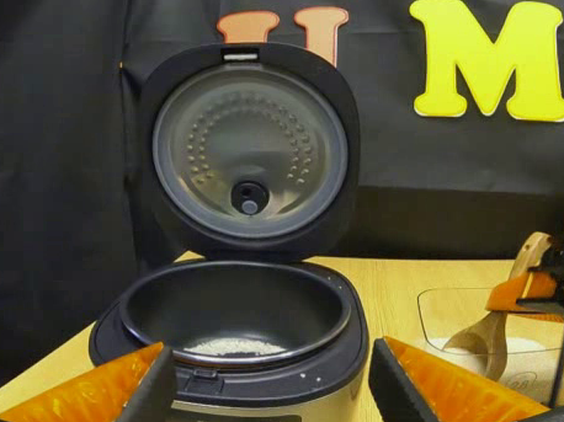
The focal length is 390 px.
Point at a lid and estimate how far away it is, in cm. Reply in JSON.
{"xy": [249, 106], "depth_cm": 35.0}
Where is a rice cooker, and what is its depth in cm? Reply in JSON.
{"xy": [244, 183], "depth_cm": 38.1}
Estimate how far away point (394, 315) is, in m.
0.542
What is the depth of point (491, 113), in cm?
67.8
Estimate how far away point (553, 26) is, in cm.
57.5
